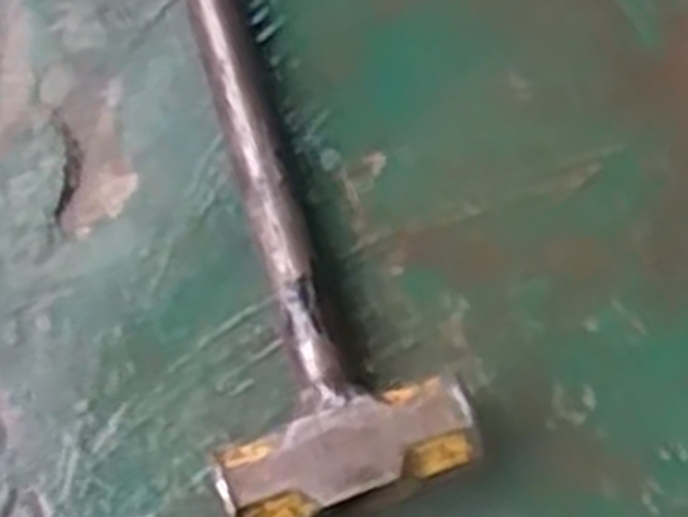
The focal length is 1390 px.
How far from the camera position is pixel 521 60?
69.2cm

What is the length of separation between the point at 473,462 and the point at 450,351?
0.054 metres

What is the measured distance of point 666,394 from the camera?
62.5 cm

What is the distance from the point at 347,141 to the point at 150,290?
0.392ft

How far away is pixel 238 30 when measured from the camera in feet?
2.293

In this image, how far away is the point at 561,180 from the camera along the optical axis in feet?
2.192

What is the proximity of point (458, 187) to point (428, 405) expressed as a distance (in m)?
0.126

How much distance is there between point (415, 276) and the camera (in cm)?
65.7

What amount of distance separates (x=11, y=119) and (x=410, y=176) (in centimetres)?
19.8

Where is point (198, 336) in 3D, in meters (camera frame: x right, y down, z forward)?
(-0.068, 0.037, 0.656)

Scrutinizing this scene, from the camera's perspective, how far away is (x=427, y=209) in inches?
26.28

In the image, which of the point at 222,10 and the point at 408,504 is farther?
the point at 222,10

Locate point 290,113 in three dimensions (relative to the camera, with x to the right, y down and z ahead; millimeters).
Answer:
(-26, -71, 689)

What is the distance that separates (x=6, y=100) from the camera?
0.699m

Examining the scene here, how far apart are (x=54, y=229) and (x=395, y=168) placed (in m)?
0.166

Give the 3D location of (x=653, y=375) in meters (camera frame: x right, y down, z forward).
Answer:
(0.142, 0.054, 0.628)

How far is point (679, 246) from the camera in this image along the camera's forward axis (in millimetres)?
647

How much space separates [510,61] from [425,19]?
0.164ft

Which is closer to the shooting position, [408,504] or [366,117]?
[408,504]

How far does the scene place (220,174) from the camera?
0.683 metres
